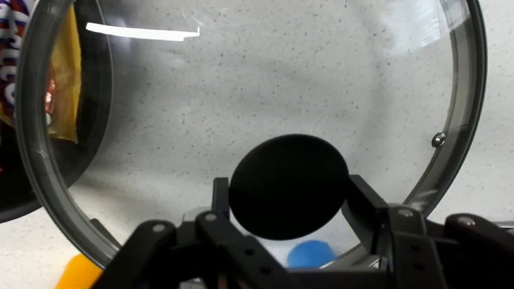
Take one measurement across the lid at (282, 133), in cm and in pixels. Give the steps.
True size ≈ 28.0 cm
Opposite edges: (17, 133), (473, 133)
Size in the image = 473 - 17 = 456 px
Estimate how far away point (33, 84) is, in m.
0.18
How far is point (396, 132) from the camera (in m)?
0.34
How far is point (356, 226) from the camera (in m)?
0.15
